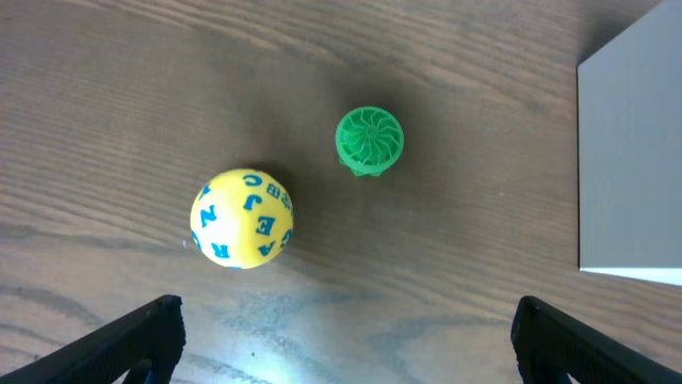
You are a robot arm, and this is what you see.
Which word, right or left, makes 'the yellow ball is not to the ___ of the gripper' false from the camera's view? Left.
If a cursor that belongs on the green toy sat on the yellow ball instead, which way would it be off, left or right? Left.
